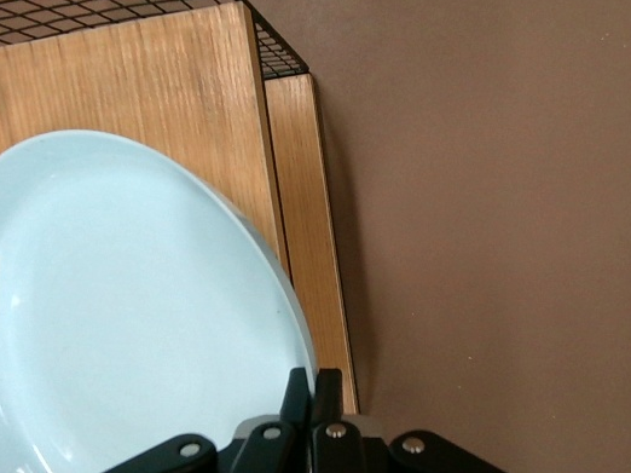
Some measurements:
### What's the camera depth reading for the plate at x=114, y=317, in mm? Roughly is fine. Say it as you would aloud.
One hundred seventy-two millimetres

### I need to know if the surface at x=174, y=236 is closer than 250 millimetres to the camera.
Yep

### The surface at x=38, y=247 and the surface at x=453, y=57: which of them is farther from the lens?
The surface at x=453, y=57

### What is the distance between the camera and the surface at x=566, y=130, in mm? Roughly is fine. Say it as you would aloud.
Three hundred twenty-three millimetres

